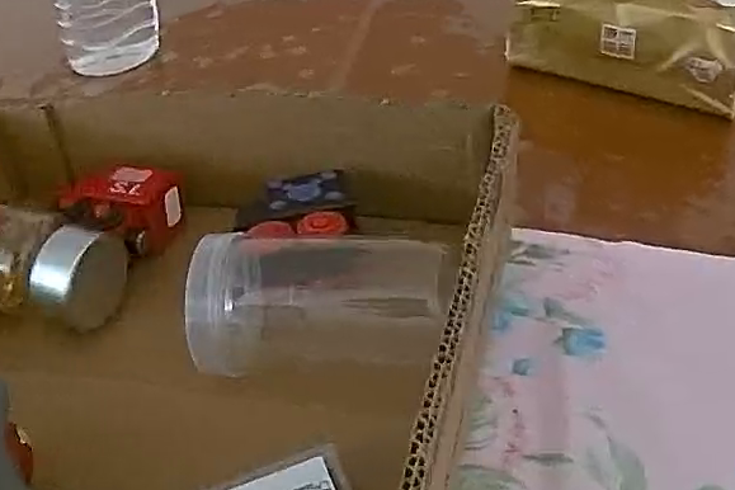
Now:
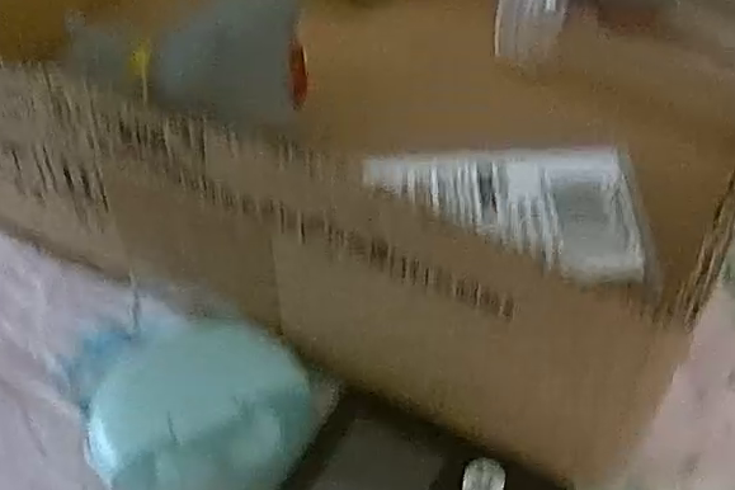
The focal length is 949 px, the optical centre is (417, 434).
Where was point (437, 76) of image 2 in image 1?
[164, 404]
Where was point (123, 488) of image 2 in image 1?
out of view
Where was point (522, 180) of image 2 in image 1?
out of view
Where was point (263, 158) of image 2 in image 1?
out of view
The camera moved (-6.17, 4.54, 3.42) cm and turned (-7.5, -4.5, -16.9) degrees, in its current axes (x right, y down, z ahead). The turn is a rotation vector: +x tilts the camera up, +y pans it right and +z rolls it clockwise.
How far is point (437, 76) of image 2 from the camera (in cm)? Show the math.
Match in image 1: (164, 404)
Lens distortion: too large to triangulate
Depth by eye ≈ 31.6 cm
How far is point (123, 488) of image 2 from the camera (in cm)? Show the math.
Match in image 1: out of view, so can't triangulate
Depth by eye ≈ 22.9 cm
